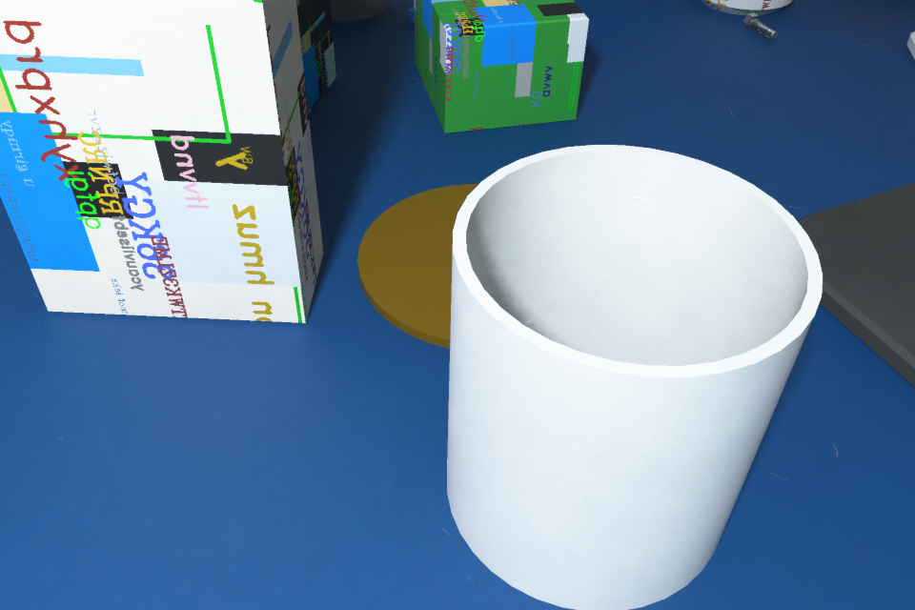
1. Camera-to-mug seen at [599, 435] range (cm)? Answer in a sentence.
The image puts the mug seen at [599, 435] at a depth of 17.6 centimetres.
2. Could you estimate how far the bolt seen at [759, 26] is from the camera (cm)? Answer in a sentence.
The camera depth at the bolt seen at [759, 26] is 47.8 centimetres.
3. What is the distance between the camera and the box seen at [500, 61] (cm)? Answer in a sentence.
The distance between the lens and the box seen at [500, 61] is 37.7 centimetres.
